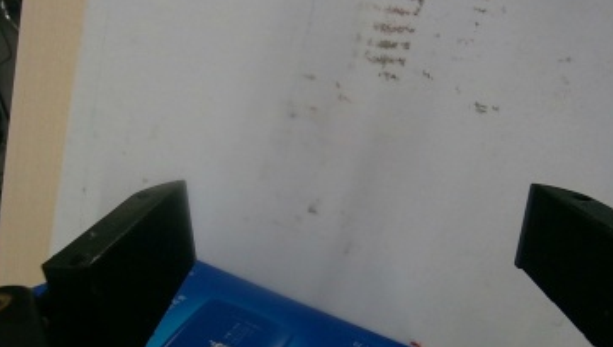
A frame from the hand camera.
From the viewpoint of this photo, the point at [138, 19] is 0.319 metres away.
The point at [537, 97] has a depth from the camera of 0.245 metres.
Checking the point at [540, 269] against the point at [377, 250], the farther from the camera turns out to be the point at [377, 250].
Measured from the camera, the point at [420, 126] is 0.266 metres away.
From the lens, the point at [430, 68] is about 0.261 metres away.
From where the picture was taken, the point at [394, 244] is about 0.279 metres away.
